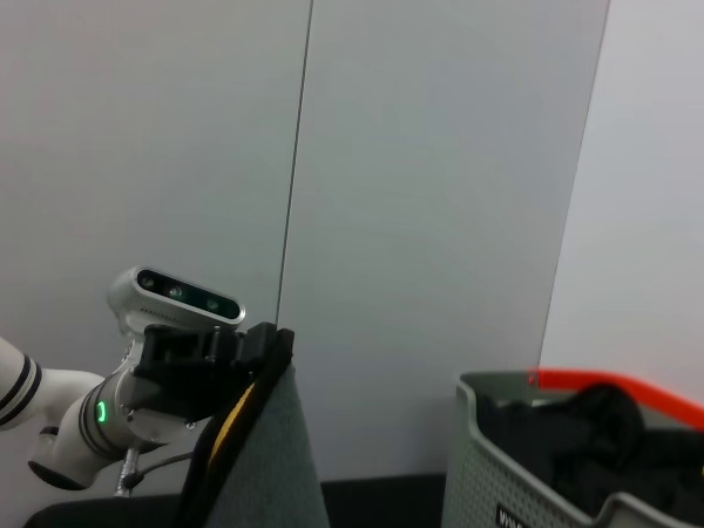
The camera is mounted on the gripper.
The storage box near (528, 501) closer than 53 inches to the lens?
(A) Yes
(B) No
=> (A)
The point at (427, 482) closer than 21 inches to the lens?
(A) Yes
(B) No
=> (B)
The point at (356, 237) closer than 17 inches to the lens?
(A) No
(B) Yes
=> (A)
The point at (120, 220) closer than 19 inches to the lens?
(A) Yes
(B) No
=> (B)
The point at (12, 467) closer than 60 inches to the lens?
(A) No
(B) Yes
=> (B)
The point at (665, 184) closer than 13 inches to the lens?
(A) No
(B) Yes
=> (A)
